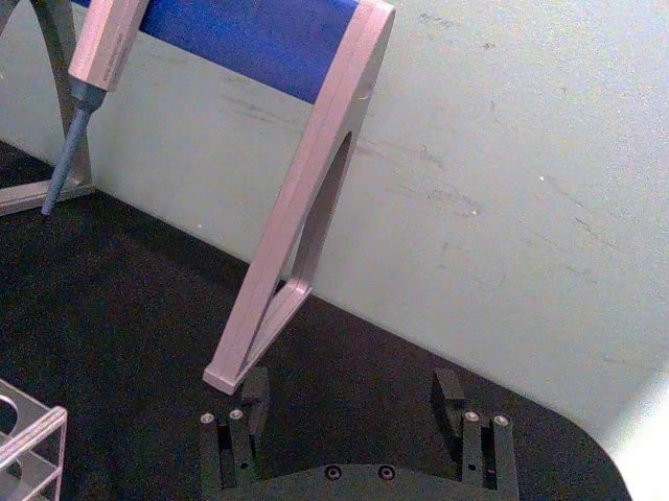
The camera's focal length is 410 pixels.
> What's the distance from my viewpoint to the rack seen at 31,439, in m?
0.157 m
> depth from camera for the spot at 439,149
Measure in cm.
37.4 cm
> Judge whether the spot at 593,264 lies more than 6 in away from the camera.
yes
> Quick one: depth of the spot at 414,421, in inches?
13.5 in
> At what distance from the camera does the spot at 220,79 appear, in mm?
409 mm
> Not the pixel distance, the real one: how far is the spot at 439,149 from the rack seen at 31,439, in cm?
34.6 cm
